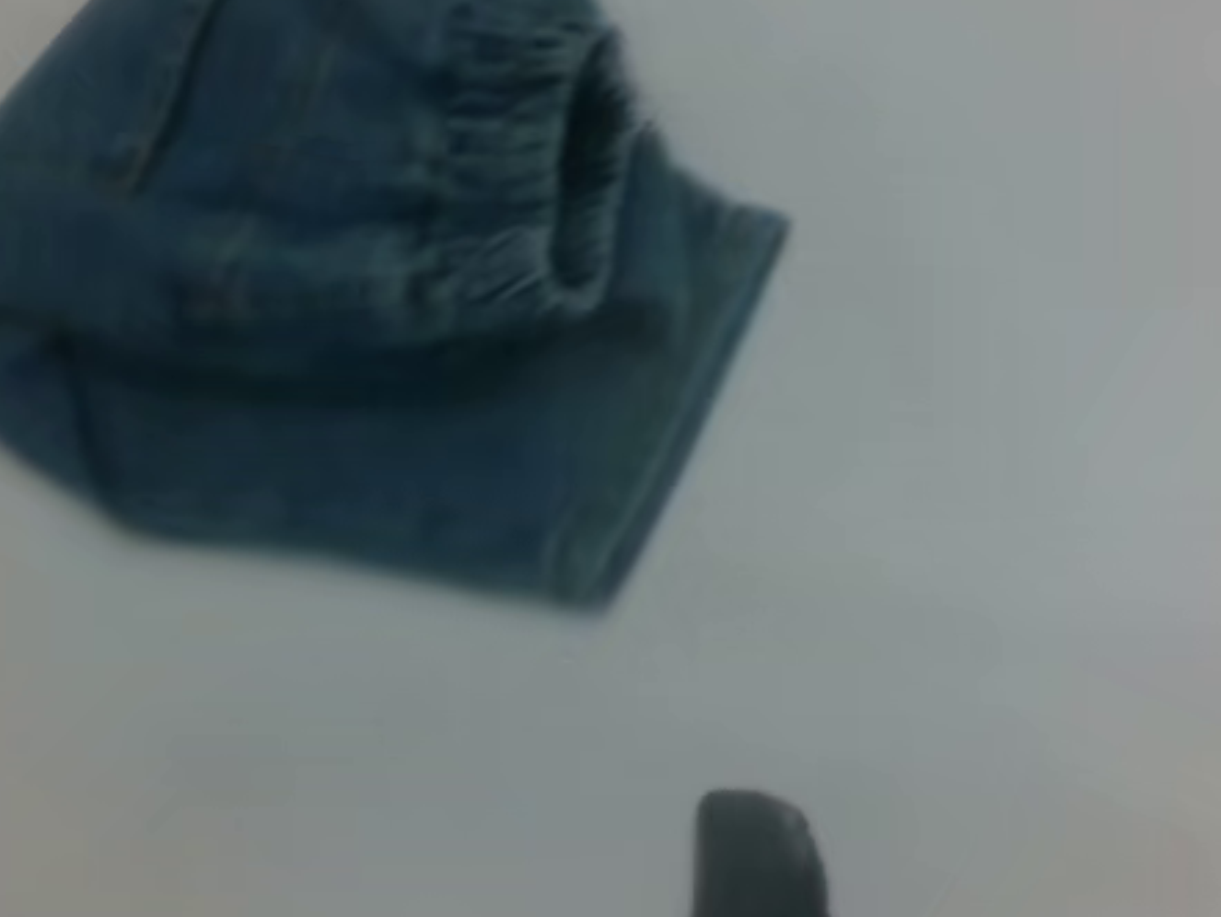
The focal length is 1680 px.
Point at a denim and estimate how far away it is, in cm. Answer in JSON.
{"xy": [324, 255], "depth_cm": 54.9}
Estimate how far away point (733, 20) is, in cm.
70.7
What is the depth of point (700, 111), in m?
0.675
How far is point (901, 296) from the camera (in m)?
0.614
